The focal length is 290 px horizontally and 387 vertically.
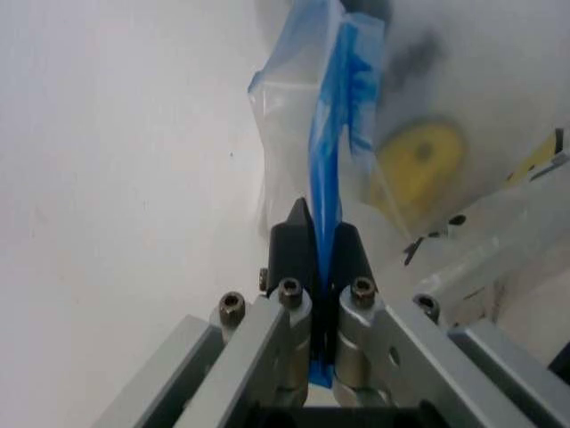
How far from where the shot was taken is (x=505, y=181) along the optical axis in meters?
0.335

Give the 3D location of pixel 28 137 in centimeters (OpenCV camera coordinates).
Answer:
(-21.9, -5.1, 24.9)

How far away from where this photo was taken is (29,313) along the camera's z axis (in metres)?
0.278

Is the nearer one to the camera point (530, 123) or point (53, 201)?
point (53, 201)

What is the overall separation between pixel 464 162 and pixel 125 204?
0.354m

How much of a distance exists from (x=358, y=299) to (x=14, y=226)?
1.037 feet

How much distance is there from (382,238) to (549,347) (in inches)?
13.15

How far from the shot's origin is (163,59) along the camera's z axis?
0.257 meters

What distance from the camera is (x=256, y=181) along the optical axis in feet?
0.969

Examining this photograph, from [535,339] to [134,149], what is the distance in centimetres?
56.4

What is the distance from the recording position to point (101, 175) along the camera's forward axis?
0.266 meters

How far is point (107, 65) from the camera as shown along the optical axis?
25.0 cm

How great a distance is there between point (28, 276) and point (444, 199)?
16.94 inches

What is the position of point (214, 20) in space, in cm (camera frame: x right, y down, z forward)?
(-6.1, -13.2, 25.9)

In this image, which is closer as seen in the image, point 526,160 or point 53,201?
point 53,201

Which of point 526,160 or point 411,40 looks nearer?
point 411,40

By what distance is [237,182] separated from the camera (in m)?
0.292

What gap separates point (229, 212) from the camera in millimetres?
297

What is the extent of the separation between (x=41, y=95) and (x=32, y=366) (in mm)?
199

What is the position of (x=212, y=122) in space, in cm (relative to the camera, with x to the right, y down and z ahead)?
(-6.7, -6.7, 27.6)

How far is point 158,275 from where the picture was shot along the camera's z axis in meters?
0.296
